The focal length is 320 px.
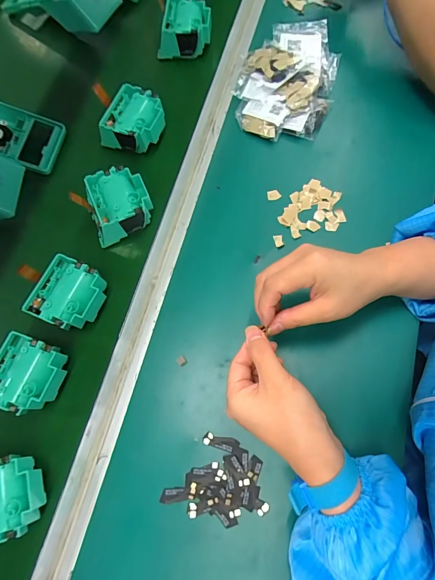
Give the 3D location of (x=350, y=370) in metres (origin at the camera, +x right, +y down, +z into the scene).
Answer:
(0.165, 0.101, 0.366)

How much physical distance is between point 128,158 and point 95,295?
0.22m

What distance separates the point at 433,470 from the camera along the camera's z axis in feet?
0.76

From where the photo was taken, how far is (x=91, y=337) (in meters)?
0.40

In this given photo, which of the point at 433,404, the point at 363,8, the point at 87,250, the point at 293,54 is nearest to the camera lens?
the point at 433,404

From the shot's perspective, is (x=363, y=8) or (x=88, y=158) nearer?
(x=88, y=158)

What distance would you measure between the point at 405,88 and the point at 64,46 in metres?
0.54

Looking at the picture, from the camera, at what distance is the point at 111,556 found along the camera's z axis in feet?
0.98

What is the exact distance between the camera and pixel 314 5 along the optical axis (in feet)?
1.82

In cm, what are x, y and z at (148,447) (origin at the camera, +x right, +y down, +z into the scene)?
(-7.0, 17.0, 33.9)

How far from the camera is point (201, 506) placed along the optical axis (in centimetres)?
30.6

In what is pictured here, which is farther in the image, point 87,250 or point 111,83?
point 111,83

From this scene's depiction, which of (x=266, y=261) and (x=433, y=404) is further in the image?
(x=266, y=261)

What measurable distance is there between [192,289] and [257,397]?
0.18m

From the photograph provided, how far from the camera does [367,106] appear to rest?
0.50 metres

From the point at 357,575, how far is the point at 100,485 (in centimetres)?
25.6

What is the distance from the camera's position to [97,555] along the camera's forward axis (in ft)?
0.99

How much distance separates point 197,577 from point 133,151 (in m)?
0.51

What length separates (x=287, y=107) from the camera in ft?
1.56

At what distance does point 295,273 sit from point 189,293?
0.16m

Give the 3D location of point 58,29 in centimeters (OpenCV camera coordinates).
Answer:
(-22.9, -38.2, 58.7)

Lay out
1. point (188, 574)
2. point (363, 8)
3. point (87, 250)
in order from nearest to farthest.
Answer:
point (188, 574), point (87, 250), point (363, 8)

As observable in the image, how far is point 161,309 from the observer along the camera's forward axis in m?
0.40
